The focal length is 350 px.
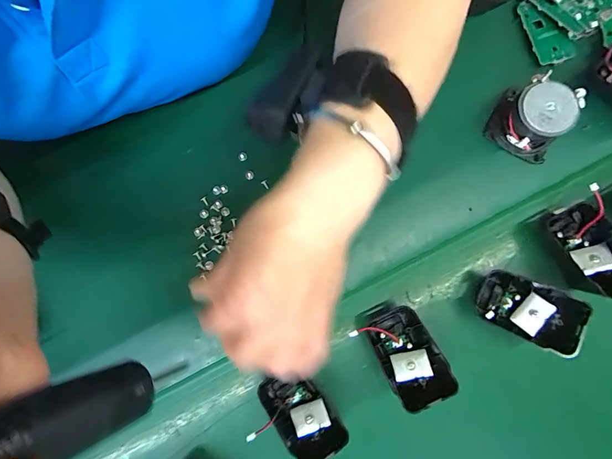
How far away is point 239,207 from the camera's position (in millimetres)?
299

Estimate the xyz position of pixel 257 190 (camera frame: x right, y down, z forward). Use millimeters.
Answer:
(-43, -34, 301)

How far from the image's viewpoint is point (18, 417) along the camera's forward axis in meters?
0.133

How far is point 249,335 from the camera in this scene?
193 mm

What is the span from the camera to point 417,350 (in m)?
0.286

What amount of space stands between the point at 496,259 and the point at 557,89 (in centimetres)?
13.7

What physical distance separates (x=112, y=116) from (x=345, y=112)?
7.50 inches

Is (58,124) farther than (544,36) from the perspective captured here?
No

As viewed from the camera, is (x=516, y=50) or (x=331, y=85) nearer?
(x=331, y=85)

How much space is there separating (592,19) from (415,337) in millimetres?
300

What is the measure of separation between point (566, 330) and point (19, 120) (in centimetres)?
40.9

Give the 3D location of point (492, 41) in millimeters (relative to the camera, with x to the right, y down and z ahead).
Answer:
(167, -170, 335)

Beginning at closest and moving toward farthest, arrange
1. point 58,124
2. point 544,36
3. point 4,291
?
point 4,291, point 58,124, point 544,36

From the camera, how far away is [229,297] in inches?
7.28

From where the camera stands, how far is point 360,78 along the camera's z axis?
0.635 feet

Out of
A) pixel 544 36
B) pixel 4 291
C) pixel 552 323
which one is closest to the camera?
pixel 4 291

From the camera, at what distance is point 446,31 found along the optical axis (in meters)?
0.225

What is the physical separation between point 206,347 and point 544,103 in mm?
330

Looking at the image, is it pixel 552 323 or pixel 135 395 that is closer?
pixel 135 395

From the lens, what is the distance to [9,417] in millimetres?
130

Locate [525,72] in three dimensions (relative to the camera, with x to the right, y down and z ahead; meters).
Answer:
(0.190, -0.138, 0.328)

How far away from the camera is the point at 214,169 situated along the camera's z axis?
304mm

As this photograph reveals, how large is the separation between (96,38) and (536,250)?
0.369m
